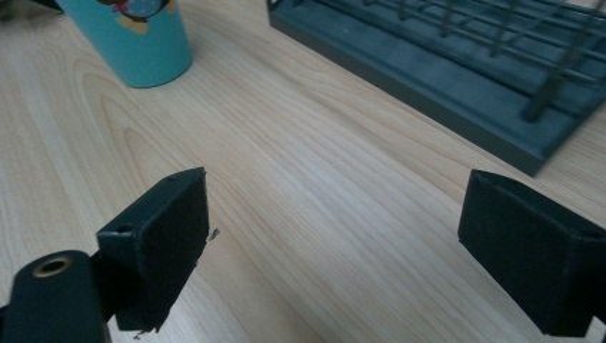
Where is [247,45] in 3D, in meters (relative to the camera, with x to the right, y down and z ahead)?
(-0.045, -0.105, 0.257)

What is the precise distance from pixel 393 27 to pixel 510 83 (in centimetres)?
8.4

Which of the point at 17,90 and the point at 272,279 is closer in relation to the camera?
the point at 272,279

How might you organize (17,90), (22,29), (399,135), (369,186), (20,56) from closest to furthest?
(369,186)
(399,135)
(17,90)
(20,56)
(22,29)

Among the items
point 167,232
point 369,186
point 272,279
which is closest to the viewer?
point 167,232

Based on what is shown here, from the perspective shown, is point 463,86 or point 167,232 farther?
point 463,86

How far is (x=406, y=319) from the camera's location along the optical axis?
0.125 meters

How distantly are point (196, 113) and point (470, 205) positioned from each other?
17.8 centimetres

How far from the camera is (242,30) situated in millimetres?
272

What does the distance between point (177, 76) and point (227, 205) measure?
129 mm

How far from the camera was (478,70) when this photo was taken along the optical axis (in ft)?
0.594

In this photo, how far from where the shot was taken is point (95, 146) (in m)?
0.200

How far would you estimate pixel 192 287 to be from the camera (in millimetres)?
139

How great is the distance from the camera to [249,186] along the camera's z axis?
0.169m

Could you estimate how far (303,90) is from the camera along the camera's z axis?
0.215 meters

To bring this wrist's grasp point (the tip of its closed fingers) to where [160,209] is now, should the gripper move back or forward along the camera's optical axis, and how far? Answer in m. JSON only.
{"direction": "back", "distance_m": 0.045}

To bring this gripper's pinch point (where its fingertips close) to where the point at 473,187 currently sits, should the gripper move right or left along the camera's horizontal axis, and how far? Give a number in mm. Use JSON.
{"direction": "right", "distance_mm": 39}

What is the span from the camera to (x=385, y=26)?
215 mm

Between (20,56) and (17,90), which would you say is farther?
(20,56)

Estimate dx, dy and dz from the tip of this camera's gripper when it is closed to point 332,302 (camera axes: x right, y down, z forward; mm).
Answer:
(4, 49, 19)

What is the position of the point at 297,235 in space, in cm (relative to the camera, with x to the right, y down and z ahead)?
(-0.2, 3.1, 15.0)

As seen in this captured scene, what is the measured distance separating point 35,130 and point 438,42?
10.98 inches

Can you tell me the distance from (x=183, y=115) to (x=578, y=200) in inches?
8.99

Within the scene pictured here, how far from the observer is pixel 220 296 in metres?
0.136

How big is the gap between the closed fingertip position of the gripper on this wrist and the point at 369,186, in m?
0.057

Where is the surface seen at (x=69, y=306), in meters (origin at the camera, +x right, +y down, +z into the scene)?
(-0.037, 0.021, 0.049)

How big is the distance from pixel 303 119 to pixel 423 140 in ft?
0.241
